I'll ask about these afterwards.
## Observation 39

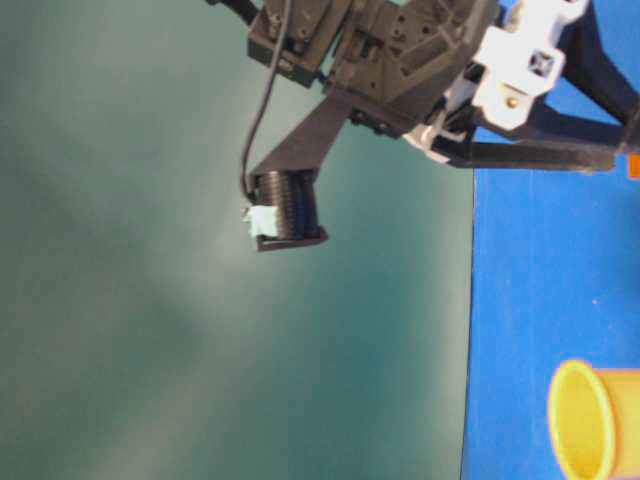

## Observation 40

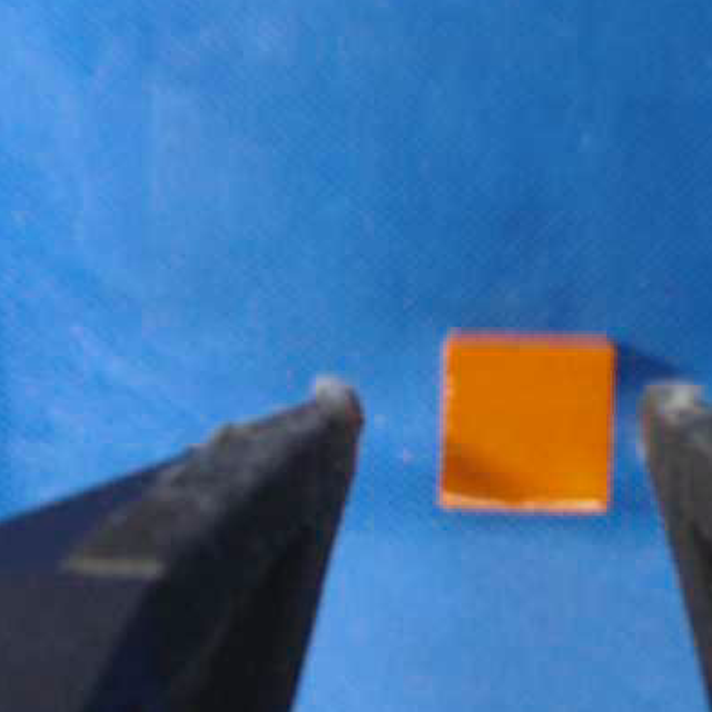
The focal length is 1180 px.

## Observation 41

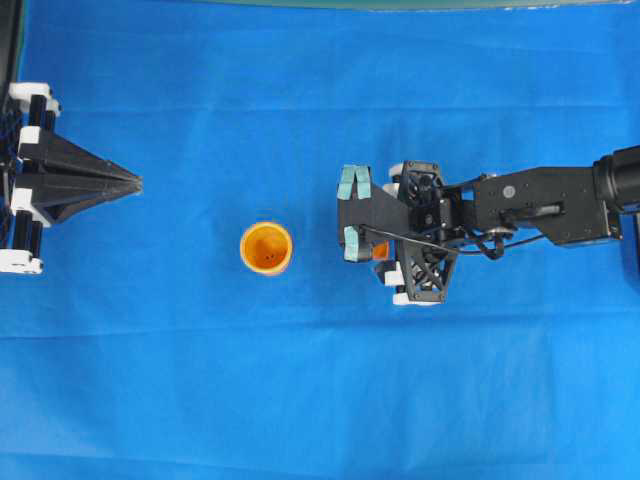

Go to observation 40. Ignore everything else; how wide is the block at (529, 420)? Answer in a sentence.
I'd put it at 1.0 inches.
